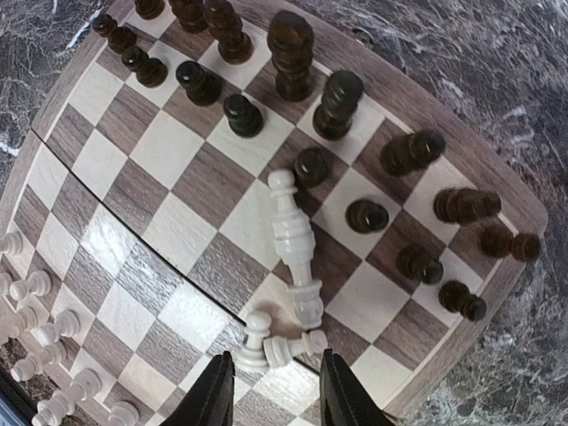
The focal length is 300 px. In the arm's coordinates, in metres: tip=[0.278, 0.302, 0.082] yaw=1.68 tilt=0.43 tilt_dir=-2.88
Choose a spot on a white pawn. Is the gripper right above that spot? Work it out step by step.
White pawn: pixel (251, 359)
Spot straight below the gripper: (283, 322)
Error right in the picture ≈ -0.014 m
Error up in the picture ≈ -0.014 m
Picture right, in the arm's axes = (cos(yaw), sin(yaw)) = (cos(1.68), sin(1.68)) = (-0.109, 0.994)
Picture up, in the arm's axes = (-sin(yaw), cos(yaw)) = (-0.994, -0.109)
Move = error right * picture right + error up * picture up = -0.014 * (-0.109, 0.994) + (-0.014) * (-0.994, -0.109) = (0.015, -0.012) m
Target = tip + move = (0.278, 0.302) + (0.015, -0.012) = (0.293, 0.290) m
Distance to move = sqrt(0.015^2 + (-0.012)^2) = 0.019 m
Lined up (within 0.02 m)? 0.019 < 0.02, so yes
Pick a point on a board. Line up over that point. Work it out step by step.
Board: pixel (140, 203)
Spot straight below the gripper: (283, 322)
Error right in the picture ≈ -0.071 m
Error up in the picture ≈ 0.057 m
Picture right, in the arm's axes = (cos(yaw), sin(yaw)) = (cos(1.68), sin(1.68)) = (-0.109, 0.994)
Picture up, in the arm's axes = (-sin(yaw), cos(yaw)) = (-0.994, -0.109)
Move = error right * picture right + error up * picture up = -0.071 * (-0.109, 0.994) + 0.057 * (-0.994, -0.109) = (-0.049, -0.077) m
Target = tip + move = (0.278, 0.302) + (-0.049, -0.077) = (0.229, 0.225) m
Distance to move = sqrt((-0.049)^2 + (-0.077)^2) = 0.091 m
Lined up before moving (within 0.02 m)? 0.091 >= 0.02, so no
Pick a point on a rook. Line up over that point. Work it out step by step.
Rook: pixel (342, 95)
Spot straight below the gripper: (283, 322)
Error right in the picture ≈ 0.021 m
Error up in the picture ≈ 0.088 m
Picture right, in the arm's axes = (cos(yaw), sin(yaw)) = (cos(1.68), sin(1.68)) = (-0.109, 0.994)
Picture up, in the arm's axes = (-sin(yaw), cos(yaw)) = (-0.994, -0.109)
Move = error right * picture right + error up * picture up = 0.021 * (-0.109, 0.994) + 0.088 * (-0.994, -0.109) = (-0.090, 0.011) m
Target = tip + move = (0.278, 0.302) + (-0.090, 0.011) = (0.188, 0.313) m
Distance to move = sqrt((-0.090)^2 + 0.011^2) = 0.091 m
Lined up before moving (within 0.02 m)? 0.091 >= 0.02, so no
